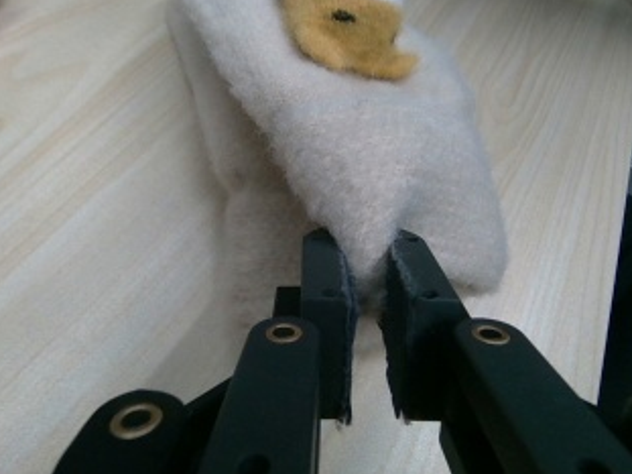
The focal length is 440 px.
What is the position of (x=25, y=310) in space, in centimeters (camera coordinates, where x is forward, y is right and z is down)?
(13.3, -8.7, 2.2)

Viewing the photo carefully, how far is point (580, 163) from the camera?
21.3cm

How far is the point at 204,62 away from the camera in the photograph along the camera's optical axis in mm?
187

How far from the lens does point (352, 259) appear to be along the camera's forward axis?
0.089 metres

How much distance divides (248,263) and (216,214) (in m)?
0.041

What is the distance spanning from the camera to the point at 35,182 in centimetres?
15.4

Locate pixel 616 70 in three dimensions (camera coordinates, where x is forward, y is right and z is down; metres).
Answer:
(0.261, 0.181, -0.100)

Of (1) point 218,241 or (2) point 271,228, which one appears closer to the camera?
(2) point 271,228

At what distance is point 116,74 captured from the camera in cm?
18.5

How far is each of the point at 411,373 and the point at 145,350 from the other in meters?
0.091

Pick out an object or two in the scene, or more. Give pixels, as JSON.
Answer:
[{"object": "cream bear mitten", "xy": [368, 123]}]

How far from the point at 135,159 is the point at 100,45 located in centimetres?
6.5

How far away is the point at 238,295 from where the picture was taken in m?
0.138

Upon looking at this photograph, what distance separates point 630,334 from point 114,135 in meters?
0.305

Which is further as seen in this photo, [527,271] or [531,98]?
[531,98]

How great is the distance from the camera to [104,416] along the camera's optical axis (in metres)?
0.056

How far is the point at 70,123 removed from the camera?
0.168 metres

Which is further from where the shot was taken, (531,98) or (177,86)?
(531,98)
